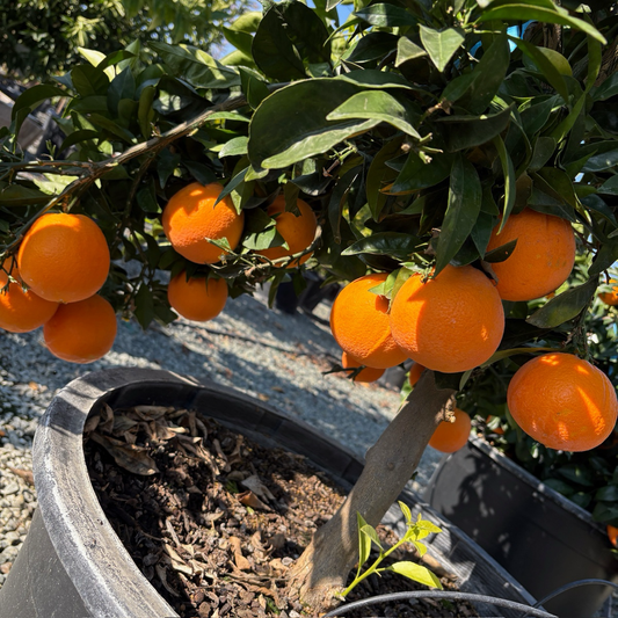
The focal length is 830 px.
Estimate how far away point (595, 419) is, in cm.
59.6
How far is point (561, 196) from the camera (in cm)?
53.4
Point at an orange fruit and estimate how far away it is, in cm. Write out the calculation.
Position in the image: (448, 319)
Edges: (391, 324), (503, 314)
Apparent size = √((503 - 391)² + (324 - 314)²) = 112 px
True size ≈ 7.3 cm
Depth = focal length × true size / apparent size = 830 × 7.3 / 112 = 54.1 cm
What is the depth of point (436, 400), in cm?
78.5
